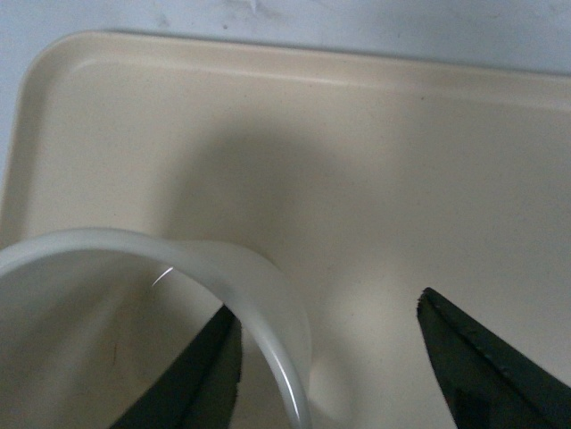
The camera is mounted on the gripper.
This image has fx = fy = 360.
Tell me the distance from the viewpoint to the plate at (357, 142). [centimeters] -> About 15.9 centimetres.
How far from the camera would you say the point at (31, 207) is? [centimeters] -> About 17.1 centimetres.
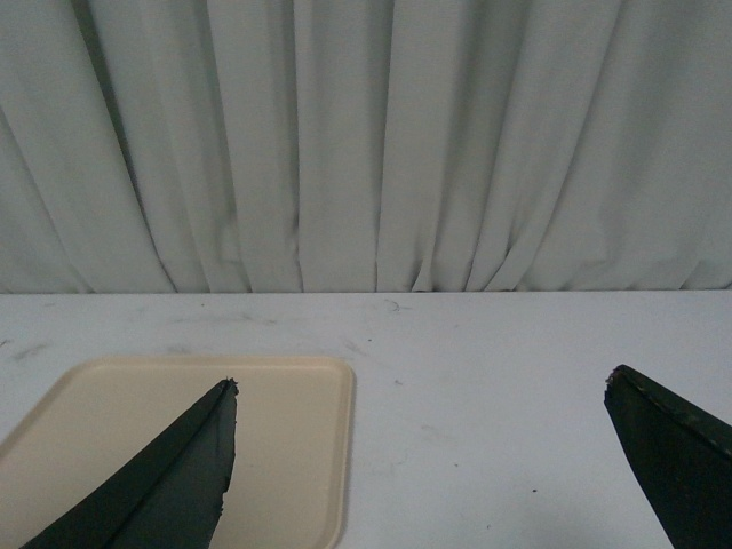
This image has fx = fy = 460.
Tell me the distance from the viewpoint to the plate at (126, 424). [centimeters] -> About 43.0 centimetres.
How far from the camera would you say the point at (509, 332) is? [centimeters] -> About 54.6 centimetres.
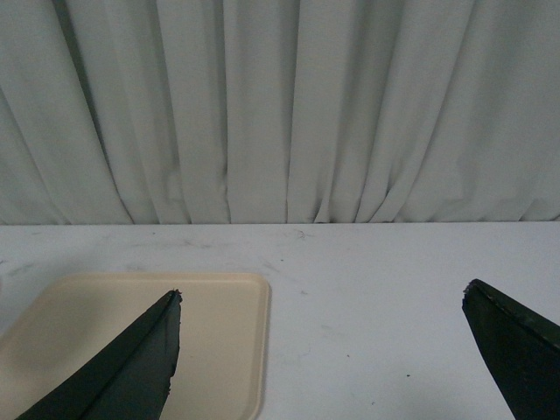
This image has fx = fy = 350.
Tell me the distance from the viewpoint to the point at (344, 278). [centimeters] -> About 49.9 centimetres.
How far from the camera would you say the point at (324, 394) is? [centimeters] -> About 34.8 centimetres.
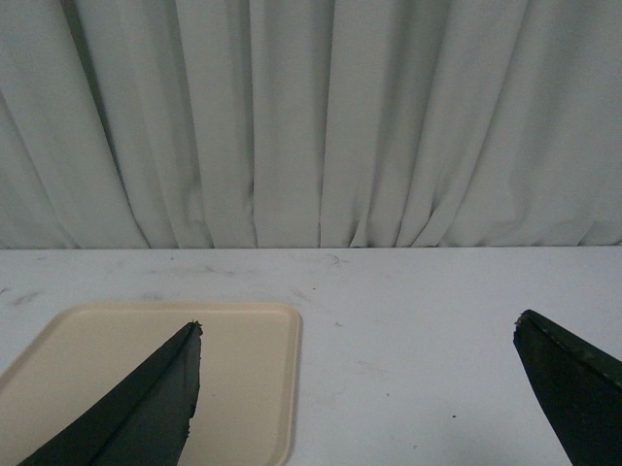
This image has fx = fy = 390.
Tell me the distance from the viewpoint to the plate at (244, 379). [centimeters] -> About 40.4 centimetres.
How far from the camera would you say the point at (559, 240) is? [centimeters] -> About 61.2 centimetres.
